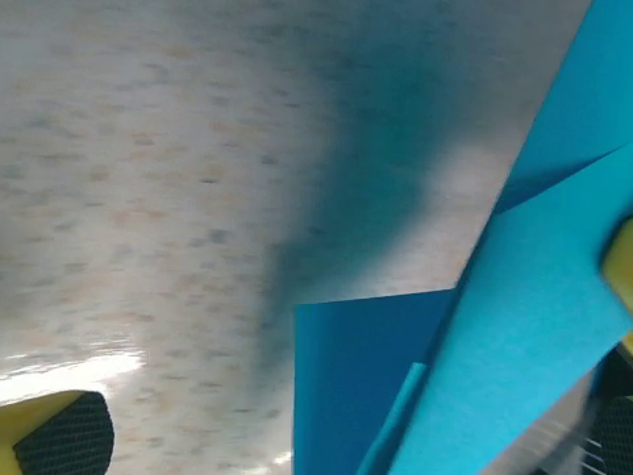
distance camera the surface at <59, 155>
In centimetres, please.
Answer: ~10.9 cm.
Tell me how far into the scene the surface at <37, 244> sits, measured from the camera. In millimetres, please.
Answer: ~111 mm.
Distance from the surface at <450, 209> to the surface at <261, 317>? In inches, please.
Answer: ~4.5 in.
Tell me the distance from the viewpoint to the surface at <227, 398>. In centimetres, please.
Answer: ~16.4 cm.
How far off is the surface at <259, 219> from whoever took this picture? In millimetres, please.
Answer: ~153 mm.
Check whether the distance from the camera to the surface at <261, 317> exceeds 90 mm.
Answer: Yes.
